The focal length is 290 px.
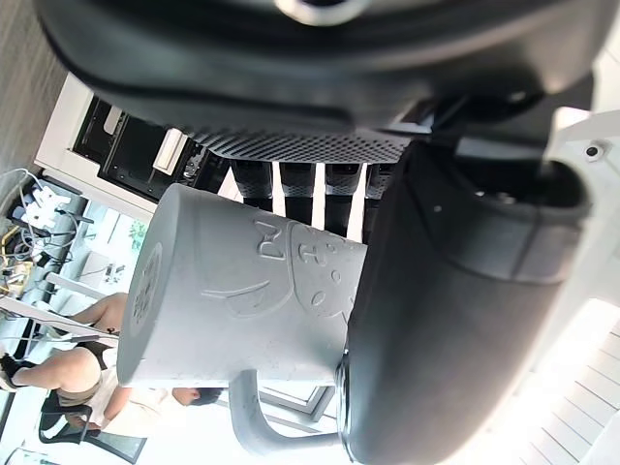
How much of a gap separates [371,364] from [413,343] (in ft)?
0.044

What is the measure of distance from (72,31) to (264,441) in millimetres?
103

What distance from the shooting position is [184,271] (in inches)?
3.07

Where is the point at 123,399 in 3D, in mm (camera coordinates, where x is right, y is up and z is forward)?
(-1058, -814, 1517)

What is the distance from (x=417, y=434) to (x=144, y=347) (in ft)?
0.238

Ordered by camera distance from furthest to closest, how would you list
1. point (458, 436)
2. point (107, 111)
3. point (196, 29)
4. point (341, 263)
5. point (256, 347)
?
point (107, 111), point (341, 263), point (256, 347), point (458, 436), point (196, 29)

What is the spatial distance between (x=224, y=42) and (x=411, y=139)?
40mm

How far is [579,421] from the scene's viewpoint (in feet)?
3.494

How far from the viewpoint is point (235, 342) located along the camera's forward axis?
0.279ft

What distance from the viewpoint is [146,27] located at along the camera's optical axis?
0.041m

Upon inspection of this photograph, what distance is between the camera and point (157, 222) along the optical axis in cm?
9.5

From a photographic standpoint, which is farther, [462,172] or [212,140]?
[212,140]

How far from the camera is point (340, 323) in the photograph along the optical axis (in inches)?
3.97

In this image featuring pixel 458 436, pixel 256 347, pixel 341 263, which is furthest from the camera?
pixel 341 263

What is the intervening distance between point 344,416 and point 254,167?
0.099 metres

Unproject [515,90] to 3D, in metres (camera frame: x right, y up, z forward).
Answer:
(0.031, 0.025, 0.046)

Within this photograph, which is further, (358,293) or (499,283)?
(358,293)

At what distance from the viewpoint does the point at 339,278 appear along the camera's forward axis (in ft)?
0.349

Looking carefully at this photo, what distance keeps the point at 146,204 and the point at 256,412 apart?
158.1 centimetres

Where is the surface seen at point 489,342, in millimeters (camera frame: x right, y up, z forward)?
(31, -18, 53)

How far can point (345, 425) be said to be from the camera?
80 millimetres

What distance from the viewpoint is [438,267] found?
0.162 feet

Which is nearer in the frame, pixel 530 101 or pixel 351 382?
pixel 530 101
